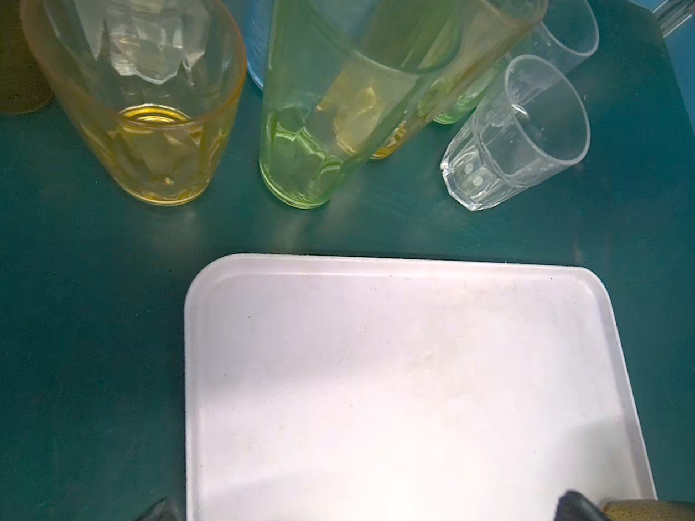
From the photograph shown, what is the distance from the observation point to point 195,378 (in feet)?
0.69

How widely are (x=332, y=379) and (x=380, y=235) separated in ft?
0.36

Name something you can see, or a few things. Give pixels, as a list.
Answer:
- amber short glass (141,84)
- tall green glass (336,77)

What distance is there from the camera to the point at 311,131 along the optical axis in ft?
0.64

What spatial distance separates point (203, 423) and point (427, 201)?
0.23m

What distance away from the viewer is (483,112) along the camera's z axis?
283 millimetres

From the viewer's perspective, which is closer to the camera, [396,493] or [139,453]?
[139,453]

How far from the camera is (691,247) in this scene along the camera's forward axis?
1.520ft

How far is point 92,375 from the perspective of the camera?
198 mm

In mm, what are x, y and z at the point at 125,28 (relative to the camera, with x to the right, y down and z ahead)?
(-108, -105, 199)

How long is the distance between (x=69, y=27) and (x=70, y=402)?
164mm

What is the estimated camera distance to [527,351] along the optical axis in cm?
30.8

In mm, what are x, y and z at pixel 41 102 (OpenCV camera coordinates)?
(-174, -83, 230)

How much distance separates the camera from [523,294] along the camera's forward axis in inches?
12.79

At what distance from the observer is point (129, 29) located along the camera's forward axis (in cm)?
20.0

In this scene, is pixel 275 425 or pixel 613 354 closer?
pixel 275 425

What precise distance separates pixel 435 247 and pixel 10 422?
0.920 ft

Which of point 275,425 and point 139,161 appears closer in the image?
point 139,161
